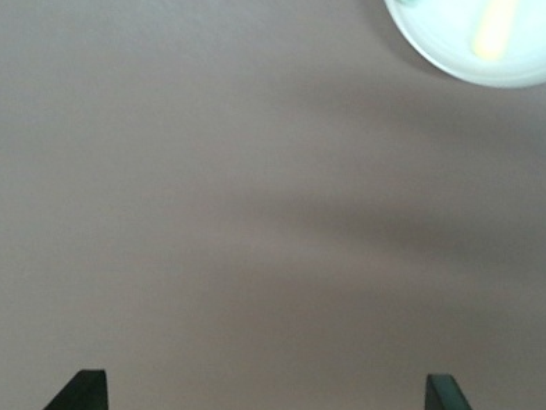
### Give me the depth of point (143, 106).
about 46.3 centimetres

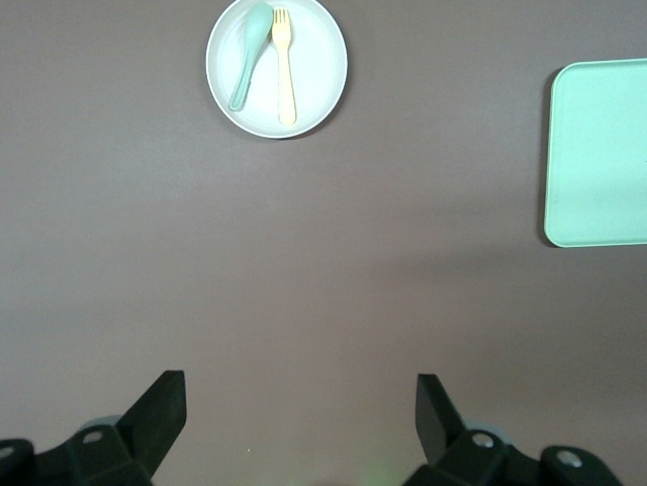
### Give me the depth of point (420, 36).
about 55.7 centimetres

